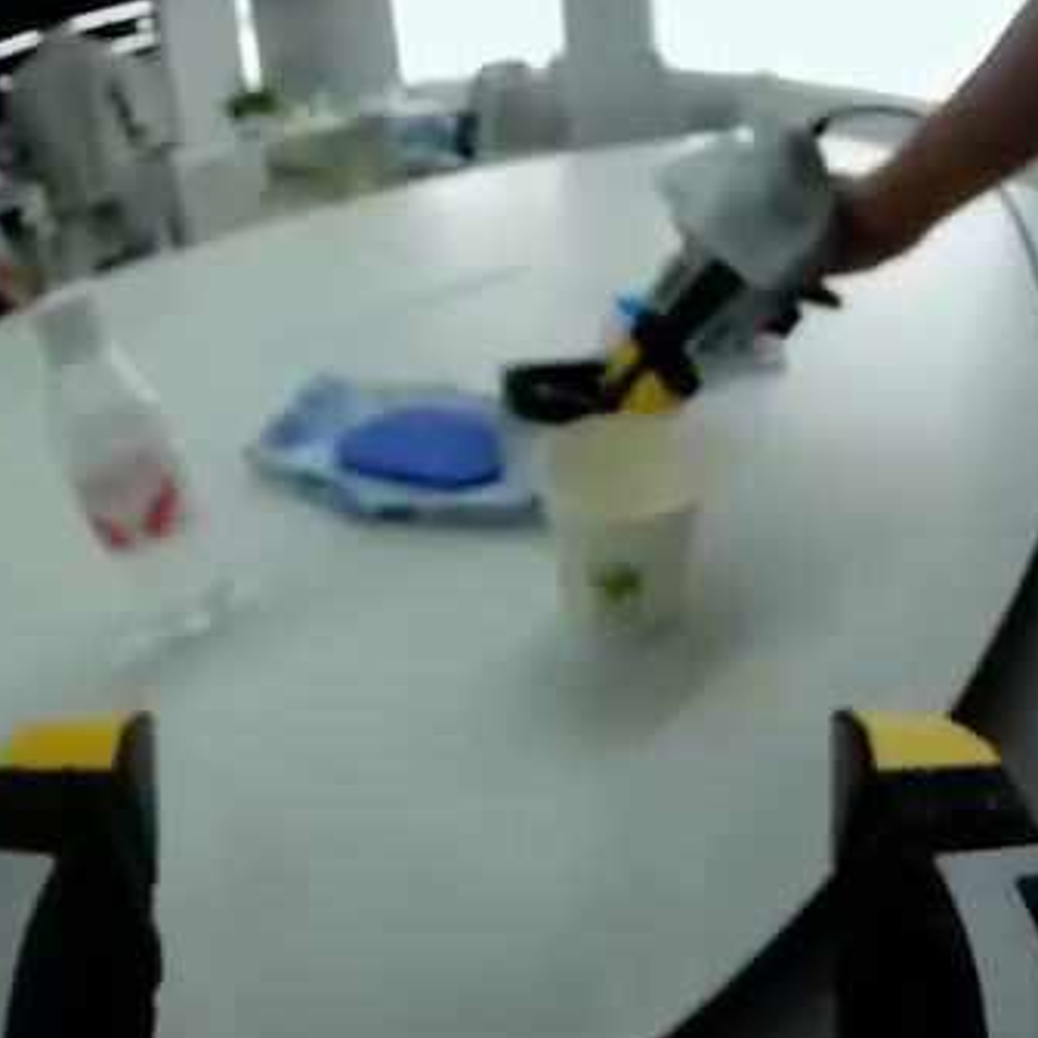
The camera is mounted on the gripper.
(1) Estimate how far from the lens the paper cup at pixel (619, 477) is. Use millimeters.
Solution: 283 mm
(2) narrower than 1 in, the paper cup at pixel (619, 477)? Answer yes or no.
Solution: No
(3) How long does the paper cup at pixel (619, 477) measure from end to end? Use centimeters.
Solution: 9.7 cm
